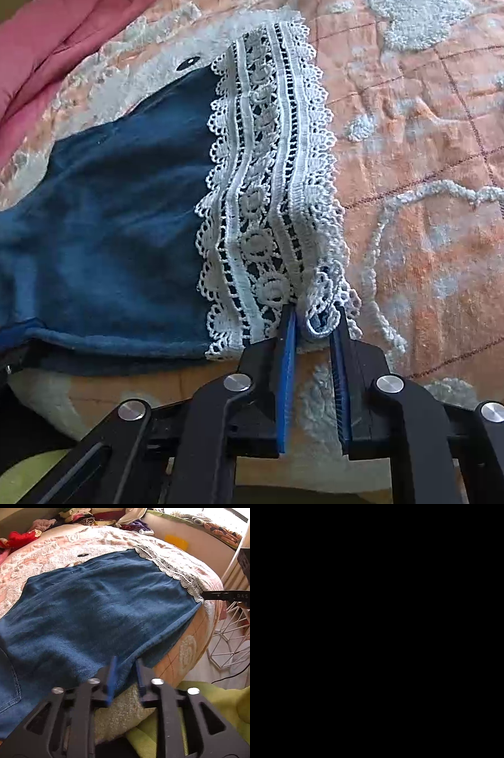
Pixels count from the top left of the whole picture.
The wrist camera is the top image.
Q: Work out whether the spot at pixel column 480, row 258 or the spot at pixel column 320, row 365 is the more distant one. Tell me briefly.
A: I think the spot at pixel column 320, row 365.
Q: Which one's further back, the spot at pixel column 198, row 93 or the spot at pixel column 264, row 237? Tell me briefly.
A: The spot at pixel column 198, row 93 is more distant.
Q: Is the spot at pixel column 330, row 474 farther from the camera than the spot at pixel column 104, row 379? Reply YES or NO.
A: NO
